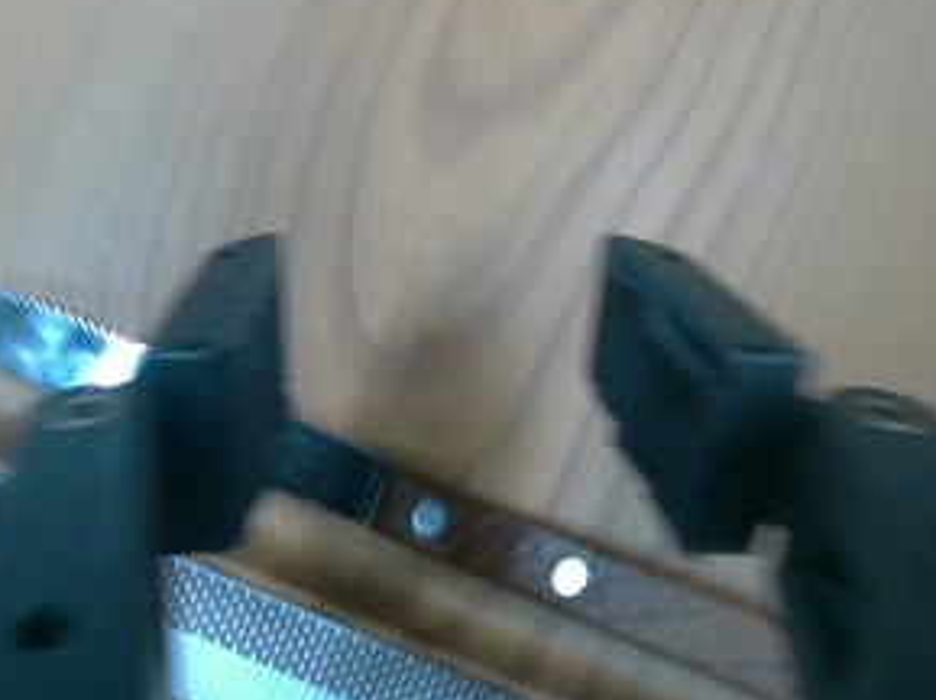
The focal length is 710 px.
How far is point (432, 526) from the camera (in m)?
0.14
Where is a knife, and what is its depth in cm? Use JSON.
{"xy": [27, 338], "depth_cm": 13.6}
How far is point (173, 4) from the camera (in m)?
0.15
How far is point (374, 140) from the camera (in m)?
0.14
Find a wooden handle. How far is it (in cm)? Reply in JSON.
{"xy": [652, 607], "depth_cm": 13.5}
